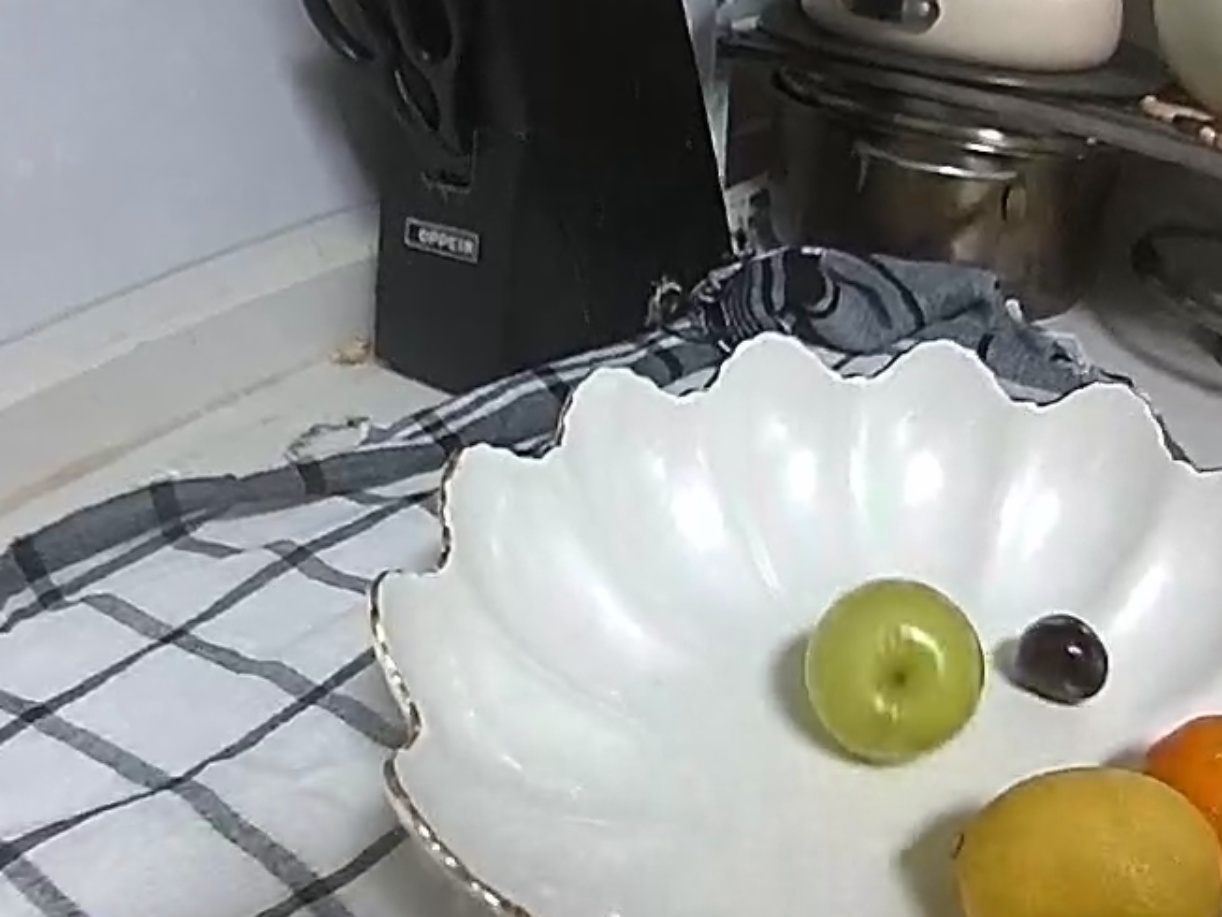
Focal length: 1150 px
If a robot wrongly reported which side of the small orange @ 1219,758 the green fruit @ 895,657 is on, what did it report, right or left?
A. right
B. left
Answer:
A
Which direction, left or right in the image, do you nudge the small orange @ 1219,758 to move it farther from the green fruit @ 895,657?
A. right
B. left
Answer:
A
